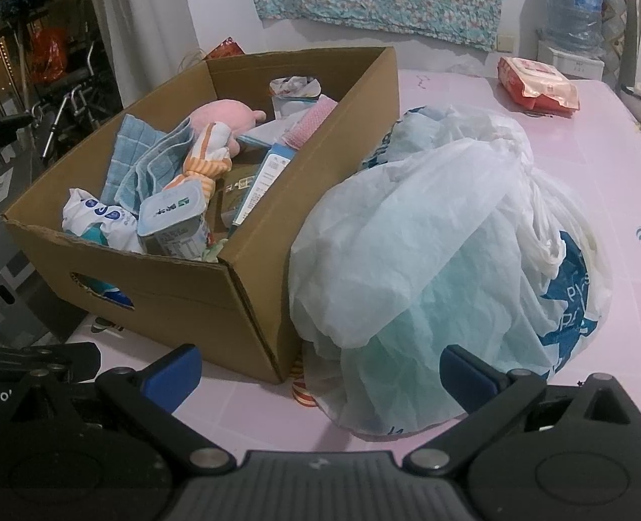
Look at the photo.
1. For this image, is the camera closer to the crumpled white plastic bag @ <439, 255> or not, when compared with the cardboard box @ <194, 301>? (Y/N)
Y
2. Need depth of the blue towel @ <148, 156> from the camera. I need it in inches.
Close to 15.4 in.
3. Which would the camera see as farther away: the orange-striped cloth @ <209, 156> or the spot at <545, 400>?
The orange-striped cloth @ <209, 156> is the farther one.
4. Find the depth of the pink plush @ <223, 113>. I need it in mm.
Close to 427 mm.
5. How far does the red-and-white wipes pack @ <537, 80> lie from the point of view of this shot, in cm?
It's 44.9 cm away.
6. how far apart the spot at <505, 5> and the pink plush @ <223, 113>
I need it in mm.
Close to 1637 mm.
